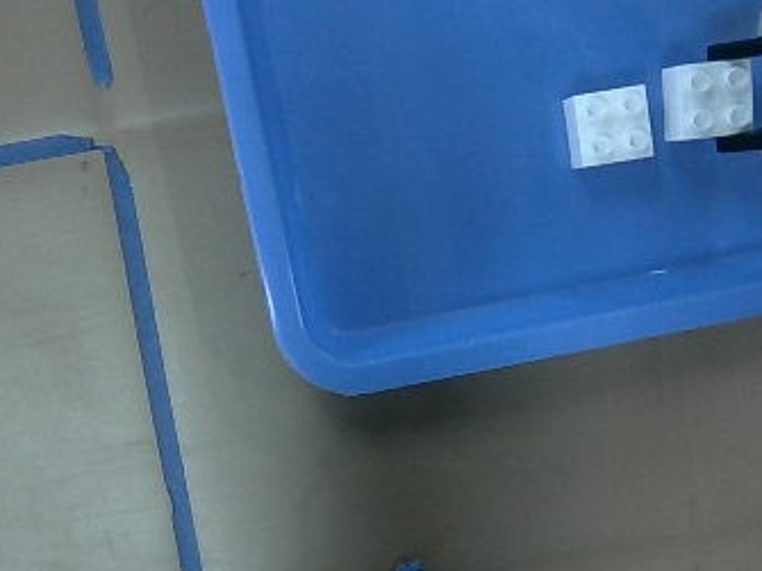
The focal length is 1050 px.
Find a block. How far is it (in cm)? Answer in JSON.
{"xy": [606, 121], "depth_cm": 46.8}
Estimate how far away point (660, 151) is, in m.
0.49
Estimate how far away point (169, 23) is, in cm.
48.8
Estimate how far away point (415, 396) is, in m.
0.50
